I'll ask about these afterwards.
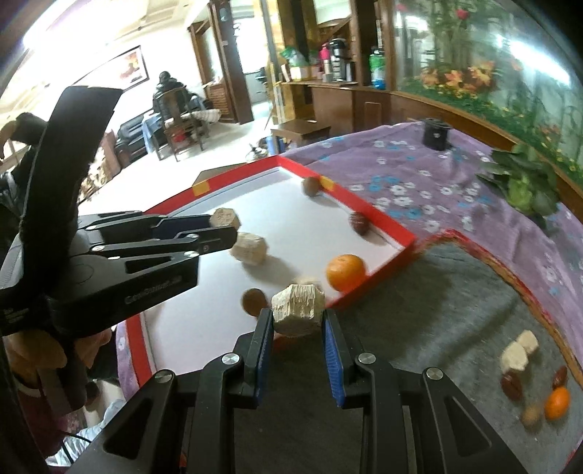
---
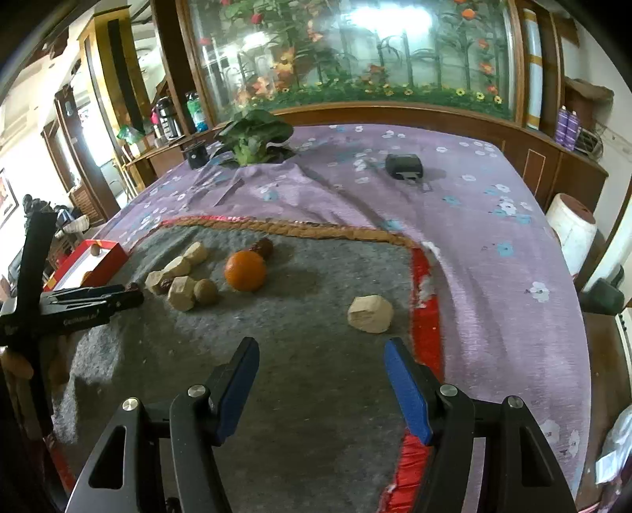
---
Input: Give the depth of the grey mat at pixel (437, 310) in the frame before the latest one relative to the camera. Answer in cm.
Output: Around 16.5 cm.
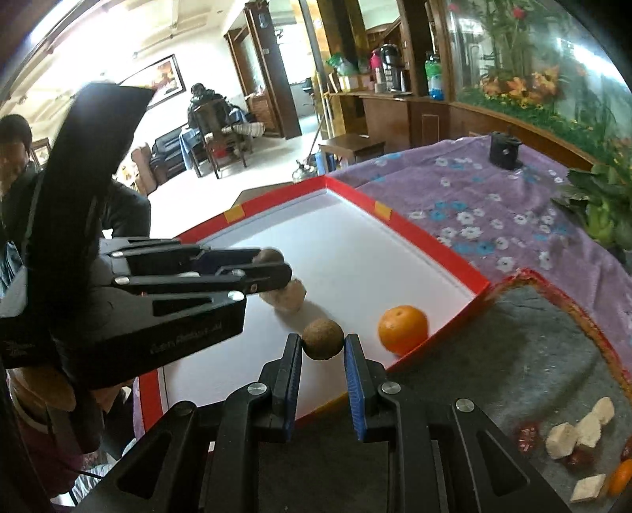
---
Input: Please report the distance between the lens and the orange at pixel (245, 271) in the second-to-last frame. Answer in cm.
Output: I'd say 18.2 cm.
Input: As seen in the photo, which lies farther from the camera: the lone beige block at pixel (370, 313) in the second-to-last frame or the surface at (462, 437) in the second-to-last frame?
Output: The lone beige block at pixel (370, 313) in the second-to-last frame is farther.
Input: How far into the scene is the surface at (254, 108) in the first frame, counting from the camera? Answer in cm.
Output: About 346.7 cm.
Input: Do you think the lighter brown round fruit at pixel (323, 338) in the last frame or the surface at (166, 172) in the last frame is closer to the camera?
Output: It looks like the lighter brown round fruit at pixel (323, 338) in the last frame is nearer.
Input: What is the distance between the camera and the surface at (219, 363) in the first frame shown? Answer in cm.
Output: Looks like 7.2 cm.
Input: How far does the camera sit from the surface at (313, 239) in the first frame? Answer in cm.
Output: Roughly 23.1 cm.
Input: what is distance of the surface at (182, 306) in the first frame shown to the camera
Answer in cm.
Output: 18.9 cm.
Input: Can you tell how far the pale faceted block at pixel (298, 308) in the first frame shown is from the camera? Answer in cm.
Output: Its depth is about 11.3 cm.
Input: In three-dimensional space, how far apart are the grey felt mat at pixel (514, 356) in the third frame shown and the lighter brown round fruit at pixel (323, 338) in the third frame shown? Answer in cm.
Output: 14.5 cm
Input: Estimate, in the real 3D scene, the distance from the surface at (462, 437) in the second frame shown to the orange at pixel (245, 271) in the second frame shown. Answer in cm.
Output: The distance is about 17.3 cm.
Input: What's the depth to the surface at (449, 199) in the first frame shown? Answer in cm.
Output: Depth: 26.3 cm.
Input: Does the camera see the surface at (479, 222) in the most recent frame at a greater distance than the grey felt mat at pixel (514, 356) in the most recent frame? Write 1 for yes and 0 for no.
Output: 1
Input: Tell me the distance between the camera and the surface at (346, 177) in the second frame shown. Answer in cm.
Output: 32.8 cm or so.
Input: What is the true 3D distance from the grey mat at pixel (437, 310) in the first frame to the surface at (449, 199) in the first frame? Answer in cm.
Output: My estimate is 19.3 cm.
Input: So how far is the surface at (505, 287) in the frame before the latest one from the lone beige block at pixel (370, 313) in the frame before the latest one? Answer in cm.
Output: Around 13.1 cm.
